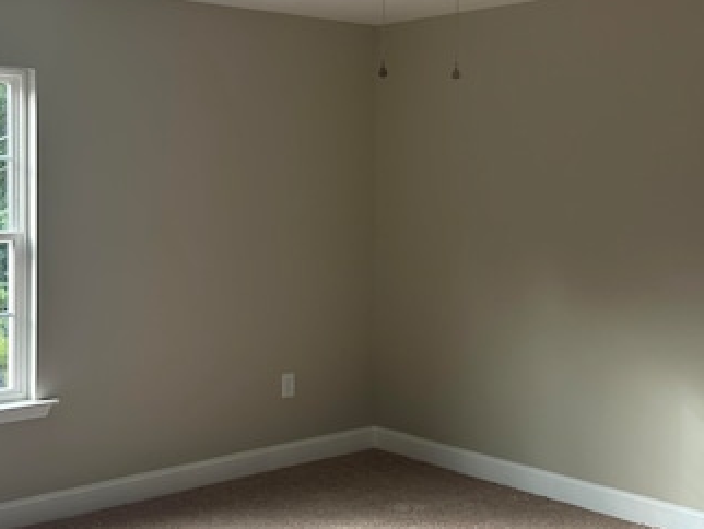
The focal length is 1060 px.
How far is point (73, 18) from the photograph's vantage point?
4.35 m

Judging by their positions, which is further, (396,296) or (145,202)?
(396,296)

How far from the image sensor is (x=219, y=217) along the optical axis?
5003 millimetres

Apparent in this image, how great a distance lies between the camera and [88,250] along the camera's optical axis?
449 centimetres

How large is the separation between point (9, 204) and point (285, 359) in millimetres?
1684

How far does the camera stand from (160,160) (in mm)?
4730

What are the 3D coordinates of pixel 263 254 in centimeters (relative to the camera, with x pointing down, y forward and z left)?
(-5, 521, 44)

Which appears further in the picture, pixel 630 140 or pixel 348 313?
pixel 348 313

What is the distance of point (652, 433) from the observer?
467 centimetres

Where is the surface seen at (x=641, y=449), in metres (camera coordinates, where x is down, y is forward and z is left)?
(0.78, 4.71, -1.22)

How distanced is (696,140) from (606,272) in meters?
0.69

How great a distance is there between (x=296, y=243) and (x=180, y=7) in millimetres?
1330

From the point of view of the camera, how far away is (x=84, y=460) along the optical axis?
14.9ft

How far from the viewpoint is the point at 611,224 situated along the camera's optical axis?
474 centimetres

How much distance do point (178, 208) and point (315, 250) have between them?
0.90m

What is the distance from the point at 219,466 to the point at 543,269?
1.78 metres

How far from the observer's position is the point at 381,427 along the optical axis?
578 cm

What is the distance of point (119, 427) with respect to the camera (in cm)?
466

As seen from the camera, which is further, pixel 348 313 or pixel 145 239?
pixel 348 313

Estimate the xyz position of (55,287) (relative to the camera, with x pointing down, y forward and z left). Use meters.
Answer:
(0.10, 4.38, 1.26)

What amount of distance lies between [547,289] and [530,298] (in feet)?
0.33
